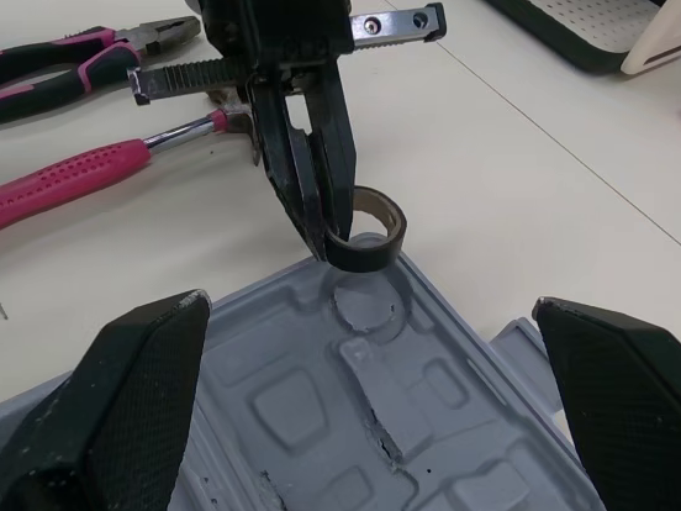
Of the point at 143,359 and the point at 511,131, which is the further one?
the point at 511,131

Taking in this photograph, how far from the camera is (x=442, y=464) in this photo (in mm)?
194

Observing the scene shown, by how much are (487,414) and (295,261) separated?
11.8cm

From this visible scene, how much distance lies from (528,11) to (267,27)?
328mm

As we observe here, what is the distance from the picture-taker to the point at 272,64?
171 mm

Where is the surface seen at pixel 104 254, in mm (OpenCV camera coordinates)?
(-118, 0, 241)

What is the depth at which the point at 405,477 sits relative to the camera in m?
0.19

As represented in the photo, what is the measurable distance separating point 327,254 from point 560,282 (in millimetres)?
146

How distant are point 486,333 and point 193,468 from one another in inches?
5.85

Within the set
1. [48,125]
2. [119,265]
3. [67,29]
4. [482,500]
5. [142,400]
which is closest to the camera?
[142,400]

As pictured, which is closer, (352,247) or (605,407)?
(605,407)

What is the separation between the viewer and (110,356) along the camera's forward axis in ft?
0.22

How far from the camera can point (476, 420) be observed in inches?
8.09

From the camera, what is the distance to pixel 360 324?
0.23 metres

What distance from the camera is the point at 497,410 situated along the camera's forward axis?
20.9cm

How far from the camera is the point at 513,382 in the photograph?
0.21m

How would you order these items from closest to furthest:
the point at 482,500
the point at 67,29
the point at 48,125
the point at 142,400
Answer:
the point at 142,400 → the point at 482,500 → the point at 48,125 → the point at 67,29

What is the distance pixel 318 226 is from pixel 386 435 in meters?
0.09

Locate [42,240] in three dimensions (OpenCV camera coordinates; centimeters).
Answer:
(-15.0, -0.8, 24.2)

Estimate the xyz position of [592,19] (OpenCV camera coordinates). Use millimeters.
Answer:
(219, -205, 424)

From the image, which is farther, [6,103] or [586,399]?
[6,103]

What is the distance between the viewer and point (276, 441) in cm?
19.3

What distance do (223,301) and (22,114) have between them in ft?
0.58
